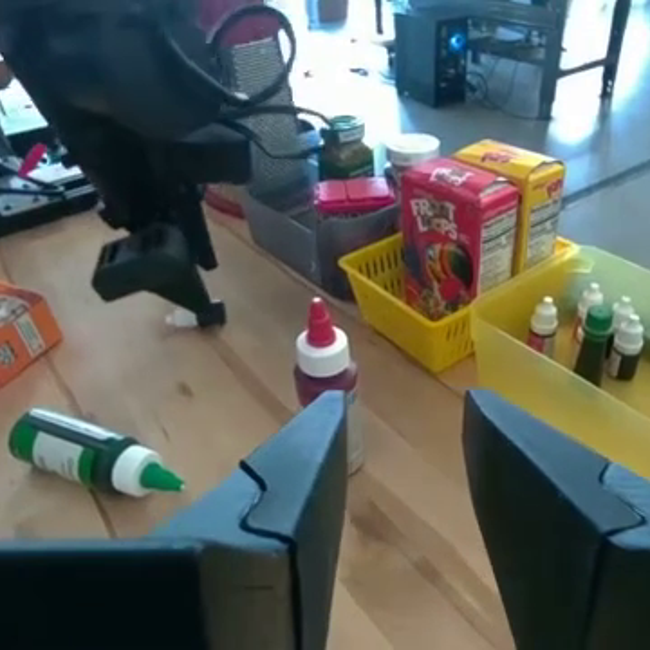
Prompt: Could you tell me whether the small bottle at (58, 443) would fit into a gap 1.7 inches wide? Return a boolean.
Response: true

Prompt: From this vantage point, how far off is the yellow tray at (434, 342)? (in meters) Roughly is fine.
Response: 0.39 meters

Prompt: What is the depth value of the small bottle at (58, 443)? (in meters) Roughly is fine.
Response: 0.35 meters

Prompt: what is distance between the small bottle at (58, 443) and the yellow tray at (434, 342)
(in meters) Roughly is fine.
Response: 0.24 meters

